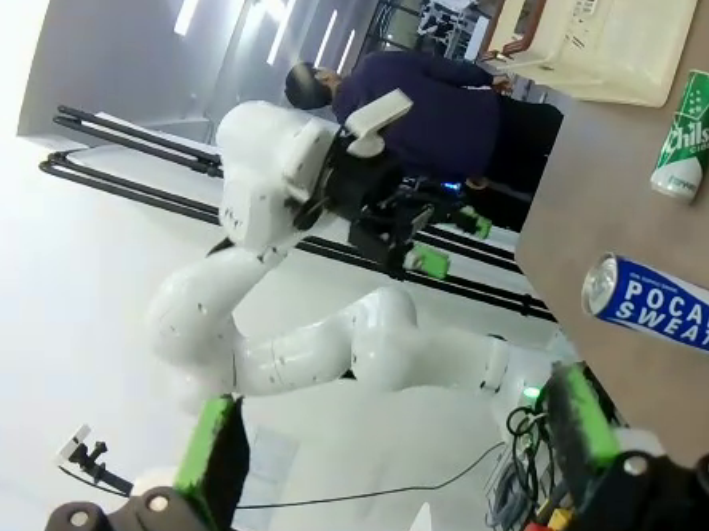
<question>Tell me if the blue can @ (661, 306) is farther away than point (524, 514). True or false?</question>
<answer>false</answer>
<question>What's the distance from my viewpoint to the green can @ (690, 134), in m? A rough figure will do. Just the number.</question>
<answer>0.49</answer>
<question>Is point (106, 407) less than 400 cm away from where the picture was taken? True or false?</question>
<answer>true</answer>
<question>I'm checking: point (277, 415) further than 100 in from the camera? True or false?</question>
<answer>false</answer>
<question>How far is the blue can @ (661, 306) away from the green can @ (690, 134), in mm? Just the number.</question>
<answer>212</answer>
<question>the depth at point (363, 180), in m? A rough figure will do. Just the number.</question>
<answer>0.59</answer>
